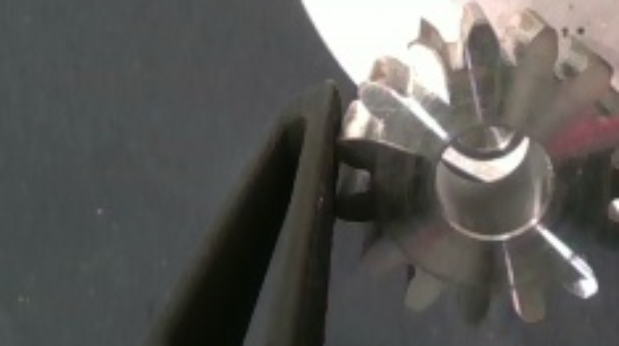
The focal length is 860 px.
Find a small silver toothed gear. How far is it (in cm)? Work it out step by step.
Location: (488, 120)
Opposite edges: (343, 142), (610, 181)
Size in the image = √((610 - 343)² + (181 - 142)²) = 270 px
Physical size ≈ 3.4 cm
Depth = focal length · physical size / size in the image = 860 · 3.4 / 270 = 10.8 cm
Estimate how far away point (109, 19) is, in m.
0.169
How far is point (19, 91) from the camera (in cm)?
17.4
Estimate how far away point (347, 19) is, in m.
0.162
